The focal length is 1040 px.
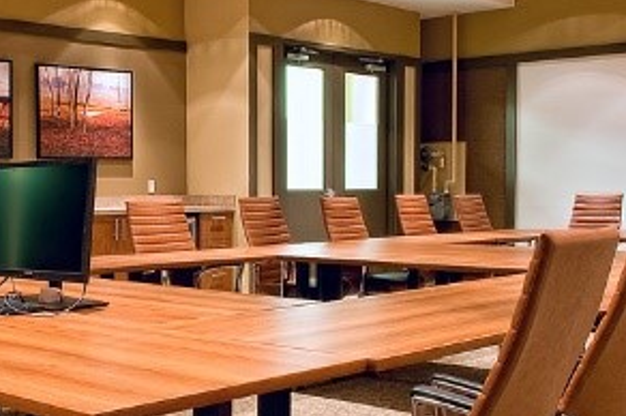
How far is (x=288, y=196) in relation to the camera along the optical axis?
1055 cm

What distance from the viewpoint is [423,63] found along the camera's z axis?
12.2m

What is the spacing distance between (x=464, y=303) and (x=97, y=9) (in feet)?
22.0

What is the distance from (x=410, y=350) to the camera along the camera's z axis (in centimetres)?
245

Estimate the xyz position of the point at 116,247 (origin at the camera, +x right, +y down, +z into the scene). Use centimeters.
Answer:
(-164, 33, 855)

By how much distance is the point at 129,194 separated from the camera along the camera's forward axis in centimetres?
961

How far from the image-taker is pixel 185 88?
33.5ft

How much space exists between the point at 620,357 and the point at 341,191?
8.97m

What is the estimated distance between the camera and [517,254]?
617 cm

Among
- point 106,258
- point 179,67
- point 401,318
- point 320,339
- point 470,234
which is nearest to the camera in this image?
point 320,339

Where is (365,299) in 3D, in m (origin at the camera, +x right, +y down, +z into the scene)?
(0.17, 0.30, 3.49)

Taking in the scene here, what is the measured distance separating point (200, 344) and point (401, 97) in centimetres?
952

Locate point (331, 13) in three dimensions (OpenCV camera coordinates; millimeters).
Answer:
(162, -1951, 10709)

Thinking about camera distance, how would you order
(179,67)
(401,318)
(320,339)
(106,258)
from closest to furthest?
(320,339) < (401,318) < (106,258) < (179,67)

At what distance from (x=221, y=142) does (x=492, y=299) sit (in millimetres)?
6577

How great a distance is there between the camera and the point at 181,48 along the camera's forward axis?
10.1 m

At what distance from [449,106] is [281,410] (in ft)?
31.2

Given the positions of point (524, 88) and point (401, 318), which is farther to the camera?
point (524, 88)

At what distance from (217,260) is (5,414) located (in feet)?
4.77

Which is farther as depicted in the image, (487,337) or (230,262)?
(230,262)

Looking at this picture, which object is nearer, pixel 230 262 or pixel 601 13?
pixel 230 262

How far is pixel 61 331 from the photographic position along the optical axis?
2732 millimetres

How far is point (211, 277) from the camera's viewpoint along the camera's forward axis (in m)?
9.00
